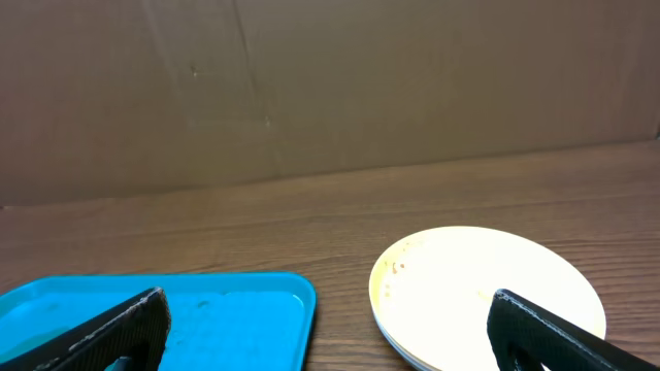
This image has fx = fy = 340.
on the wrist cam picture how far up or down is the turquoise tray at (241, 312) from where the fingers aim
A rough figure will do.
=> 8 inches down
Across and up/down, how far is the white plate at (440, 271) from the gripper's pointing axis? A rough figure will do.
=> 5 inches to the right / 6 inches down
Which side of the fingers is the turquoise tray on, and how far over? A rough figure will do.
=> 4 inches to the left
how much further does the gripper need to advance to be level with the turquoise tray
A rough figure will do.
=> 7 inches
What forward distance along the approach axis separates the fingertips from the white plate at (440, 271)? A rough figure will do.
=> 8 inches
